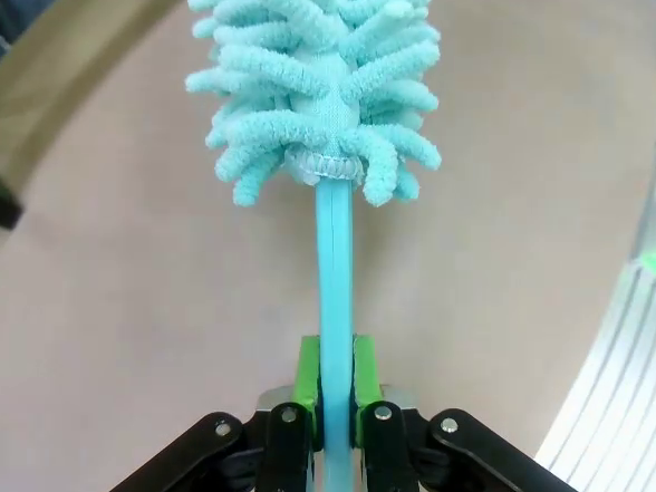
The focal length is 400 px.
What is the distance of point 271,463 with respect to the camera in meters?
0.083

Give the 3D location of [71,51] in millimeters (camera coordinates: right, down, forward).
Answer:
(-250, -194, 309)

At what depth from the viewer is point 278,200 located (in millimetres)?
249

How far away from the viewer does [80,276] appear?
243 mm

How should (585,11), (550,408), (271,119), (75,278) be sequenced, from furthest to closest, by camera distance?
(585,11)
(75,278)
(550,408)
(271,119)

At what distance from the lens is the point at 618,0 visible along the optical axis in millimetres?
301

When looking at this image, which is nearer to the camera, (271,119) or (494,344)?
(271,119)

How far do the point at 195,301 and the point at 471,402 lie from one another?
6.84 inches

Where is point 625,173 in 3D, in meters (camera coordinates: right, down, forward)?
(0.225, -0.059, 0.246)

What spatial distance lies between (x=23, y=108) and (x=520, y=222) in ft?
1.429

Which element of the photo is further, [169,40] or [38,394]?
[169,40]

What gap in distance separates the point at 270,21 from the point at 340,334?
94 mm

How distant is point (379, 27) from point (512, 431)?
219 millimetres

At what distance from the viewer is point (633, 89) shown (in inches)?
10.53

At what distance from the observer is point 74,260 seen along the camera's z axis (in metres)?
0.246

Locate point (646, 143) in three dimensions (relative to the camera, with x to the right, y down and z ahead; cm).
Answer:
(26.3, -9.0, 25.4)

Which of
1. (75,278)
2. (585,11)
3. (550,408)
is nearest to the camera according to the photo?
(550,408)

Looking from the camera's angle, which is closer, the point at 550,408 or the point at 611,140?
the point at 550,408

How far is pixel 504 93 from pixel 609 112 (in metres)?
0.098

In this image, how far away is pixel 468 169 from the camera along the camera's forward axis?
0.250 m

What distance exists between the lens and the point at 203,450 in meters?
0.086

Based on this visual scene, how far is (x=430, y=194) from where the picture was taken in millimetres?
246

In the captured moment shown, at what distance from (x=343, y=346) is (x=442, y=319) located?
123 mm
